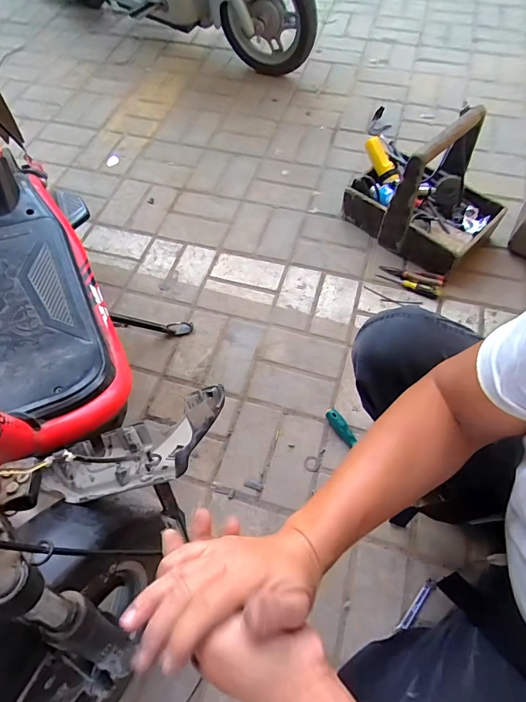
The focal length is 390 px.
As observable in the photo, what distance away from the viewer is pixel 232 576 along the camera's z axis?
283 millimetres

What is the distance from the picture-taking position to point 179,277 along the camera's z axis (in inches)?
41.07

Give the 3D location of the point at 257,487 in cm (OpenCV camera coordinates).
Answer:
(-1.2, 27.5, 78.6)

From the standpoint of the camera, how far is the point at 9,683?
351 mm

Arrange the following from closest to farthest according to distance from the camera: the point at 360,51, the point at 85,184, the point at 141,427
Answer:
the point at 141,427 < the point at 85,184 < the point at 360,51

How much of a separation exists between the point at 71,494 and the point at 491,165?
4.579 ft

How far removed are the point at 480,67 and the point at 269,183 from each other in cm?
104.4

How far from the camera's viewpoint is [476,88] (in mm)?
1455

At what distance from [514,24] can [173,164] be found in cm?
163.2

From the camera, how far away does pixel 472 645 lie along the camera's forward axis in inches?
15.13

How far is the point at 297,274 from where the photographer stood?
103.5cm

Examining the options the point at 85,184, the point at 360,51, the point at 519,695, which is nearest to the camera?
the point at 519,695

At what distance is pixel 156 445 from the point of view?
0.506 metres

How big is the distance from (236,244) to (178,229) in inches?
6.95

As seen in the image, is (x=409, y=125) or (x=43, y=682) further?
(x=409, y=125)

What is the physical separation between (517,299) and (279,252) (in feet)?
1.991

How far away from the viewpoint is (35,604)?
1.111ft

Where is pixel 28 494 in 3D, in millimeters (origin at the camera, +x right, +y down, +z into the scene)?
(-212, 130, 353)

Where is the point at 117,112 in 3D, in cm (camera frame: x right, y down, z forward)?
(-51.5, -84.2, 137.8)

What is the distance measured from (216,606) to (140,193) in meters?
1.191

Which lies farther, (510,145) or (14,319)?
(510,145)

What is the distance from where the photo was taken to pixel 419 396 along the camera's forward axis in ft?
1.297
